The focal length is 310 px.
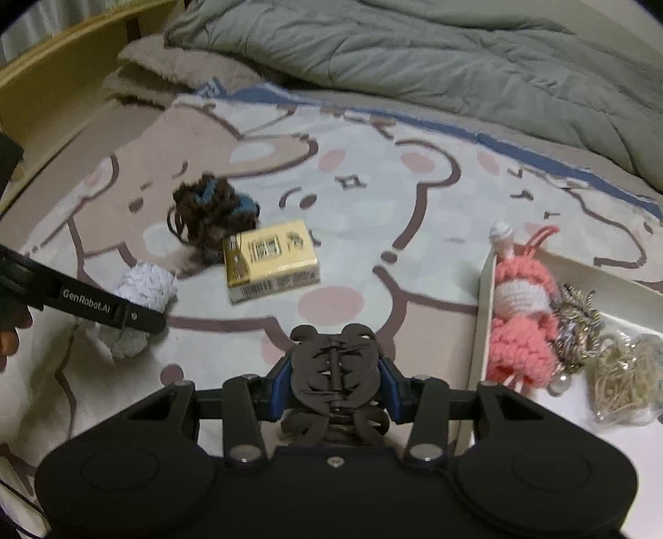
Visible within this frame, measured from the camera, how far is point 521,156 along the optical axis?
1.266ft

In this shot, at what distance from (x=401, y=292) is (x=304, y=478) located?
0.210 meters

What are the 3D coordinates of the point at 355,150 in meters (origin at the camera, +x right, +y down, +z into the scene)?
(0.022, -0.174, 0.363)

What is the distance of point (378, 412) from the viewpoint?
0.118 meters

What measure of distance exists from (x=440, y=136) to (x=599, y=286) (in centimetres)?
29.4

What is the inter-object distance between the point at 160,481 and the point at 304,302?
0.666 feet

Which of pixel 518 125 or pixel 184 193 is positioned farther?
pixel 518 125

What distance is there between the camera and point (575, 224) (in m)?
0.295

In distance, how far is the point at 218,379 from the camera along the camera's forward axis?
204 millimetres

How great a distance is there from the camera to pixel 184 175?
36.7 centimetres

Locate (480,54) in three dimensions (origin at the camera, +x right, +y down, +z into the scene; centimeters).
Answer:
(31.1, -51.0, 47.6)

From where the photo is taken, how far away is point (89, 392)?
7.46 inches

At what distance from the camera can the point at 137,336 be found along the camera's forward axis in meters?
0.197

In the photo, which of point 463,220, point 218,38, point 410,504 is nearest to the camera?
point 410,504

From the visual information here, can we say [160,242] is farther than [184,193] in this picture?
Yes

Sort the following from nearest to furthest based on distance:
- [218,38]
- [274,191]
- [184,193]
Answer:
[184,193] < [274,191] < [218,38]

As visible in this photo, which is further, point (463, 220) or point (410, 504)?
point (463, 220)

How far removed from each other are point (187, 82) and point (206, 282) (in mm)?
534

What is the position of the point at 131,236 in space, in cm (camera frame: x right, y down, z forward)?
(-24.1, -5.9, 29.7)

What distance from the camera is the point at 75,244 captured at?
11.57 inches

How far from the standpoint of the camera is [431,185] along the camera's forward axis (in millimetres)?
326

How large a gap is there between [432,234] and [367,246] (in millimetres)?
67

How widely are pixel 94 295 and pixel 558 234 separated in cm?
42.9
